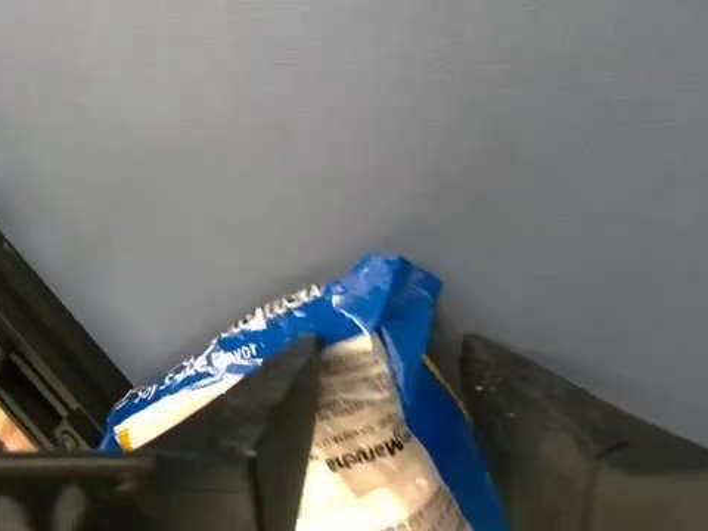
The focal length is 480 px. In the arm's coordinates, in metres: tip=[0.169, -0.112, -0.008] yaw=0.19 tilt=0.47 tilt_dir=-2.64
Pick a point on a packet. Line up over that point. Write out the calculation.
Packet: pixel (396, 471)
Going straight down, the gripper lands at: (393, 353)
Error right in the image ≈ 0.009 m
Error up in the image ≈ -0.011 m
Image right, in the arm's axes = (cos(yaw), sin(yaw)) = (cos(0.19), sin(0.19)) = (0.982, 0.189)
Image up, in the arm's axes = (-sin(yaw), cos(yaw)) = (-0.189, 0.982)
Move = error right · image right + error up · image up = 0.009 · (0.982, 0.189) + (-0.011) · (-0.189, 0.982) = (0.011, -0.009) m
Target = tip + move = (0.169, -0.112) + (0.011, -0.009) = (0.180, -0.121) m
Distance to move = √(0.011² + (-0.009)²) = 0.014 m
Lined up before moving (within 0.02 m)? 0.014 < 0.02, so yes
